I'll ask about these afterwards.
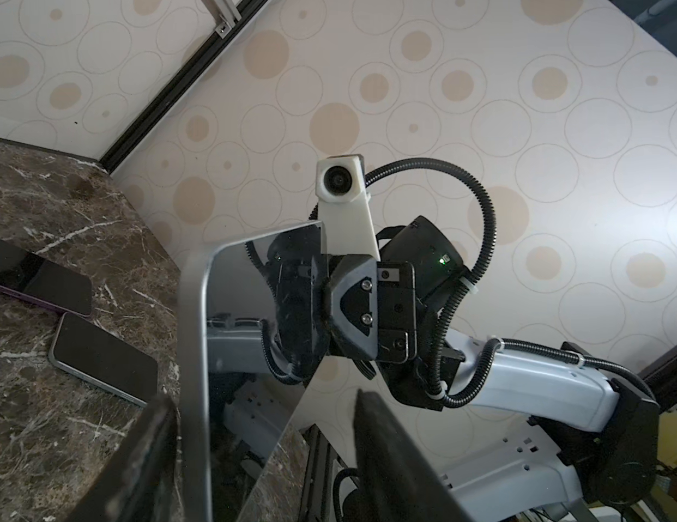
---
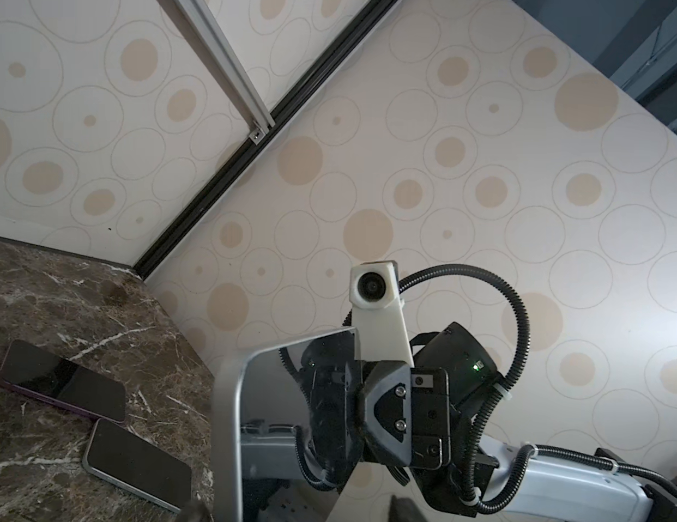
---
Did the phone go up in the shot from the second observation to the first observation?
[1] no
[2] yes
2
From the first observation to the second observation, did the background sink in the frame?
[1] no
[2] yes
2
